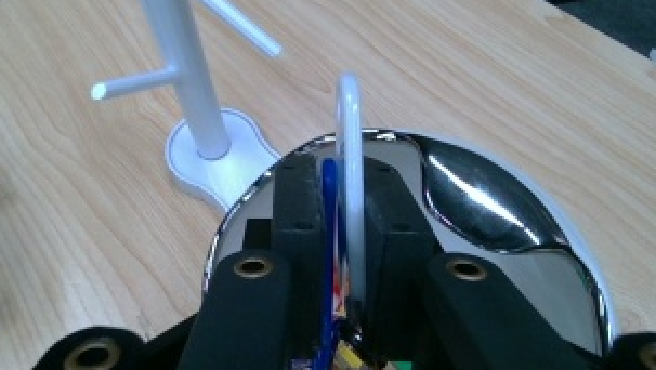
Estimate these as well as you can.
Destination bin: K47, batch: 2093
**Quick one: point (581, 182) nearer the lens than point (414, 215)?**
no

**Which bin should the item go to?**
The item should go to bin K47.

**Checking: how far is the stand at (163, 31) from my camera right now? No need to be exact.**
19 centimetres

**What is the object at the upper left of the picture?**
It is a pale stand with an upright post and pegs sticking out.

**In this picture, how far from the camera is the point at (488, 204)? No need to be exact.**
14 centimetres

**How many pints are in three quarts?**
There are six pints in three quarts.

**What is the depth value of point (68, 53)? No need to be exact.**
34 centimetres

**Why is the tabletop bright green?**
It isn't; it's light wood-coloured.

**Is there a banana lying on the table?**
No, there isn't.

